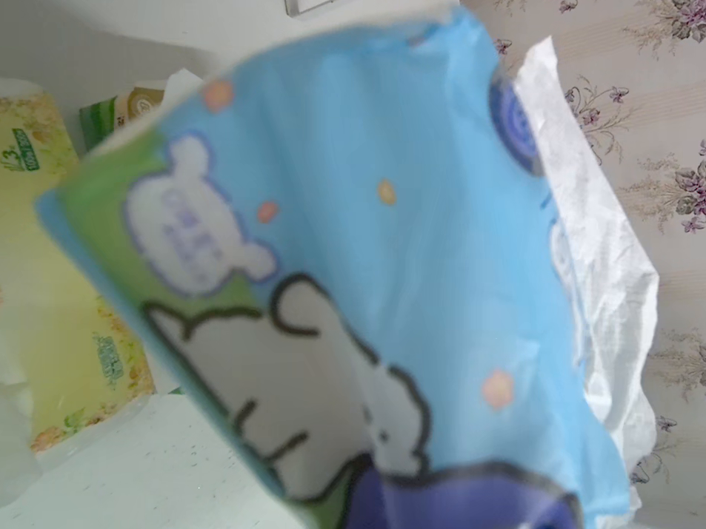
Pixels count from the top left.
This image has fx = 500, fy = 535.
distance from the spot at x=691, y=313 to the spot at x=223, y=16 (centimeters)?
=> They're about 65.5 centimeters apart.
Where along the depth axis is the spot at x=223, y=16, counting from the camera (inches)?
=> It's about 13.4 inches away.
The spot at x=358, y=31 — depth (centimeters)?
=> Close to 6.1 centimeters.
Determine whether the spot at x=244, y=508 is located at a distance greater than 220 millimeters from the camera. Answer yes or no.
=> yes
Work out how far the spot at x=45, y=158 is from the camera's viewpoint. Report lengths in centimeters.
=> Roughly 21.5 centimeters.
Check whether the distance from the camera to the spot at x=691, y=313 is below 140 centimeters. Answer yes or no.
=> yes
